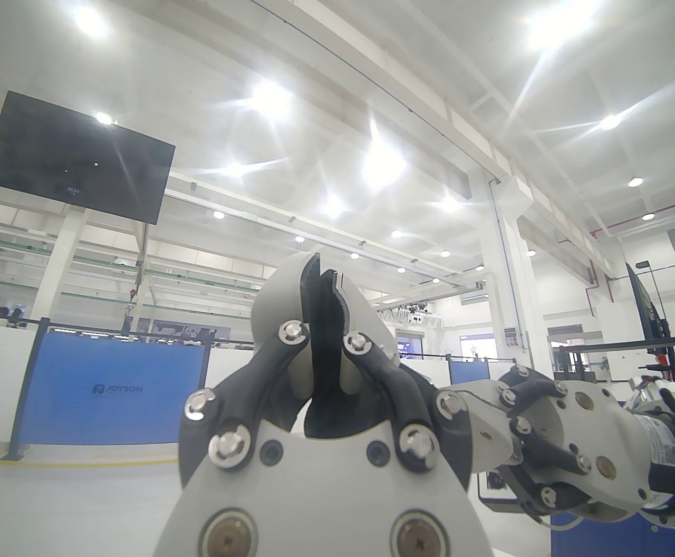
So how far away from us is the spot at pixel (79, 28) in this picture? Answer: 2.97 m
So how far away from us is the spot at pixel (140, 162) in this picture? Answer: 2.27 m
So how far away from us is the spot at pixel (156, 30) in this picture? Answer: 3.15 m
So how far away from us is the spot at pixel (165, 461) in this picture? Answer: 2.18 m
So how far away from us is the spot at pixel (59, 220) in this picture? Answer: 5.41 m
So how far away from us is the spot at pixel (219, 359) in this picture? Answer: 2.84 m
How far does the spot at pixel (360, 123) sit from the spot at pixel (79, 28)? Answer: 4.39 m
For this image, determine the depth of the spot at pixel (360, 123). Answer: 4.43 m
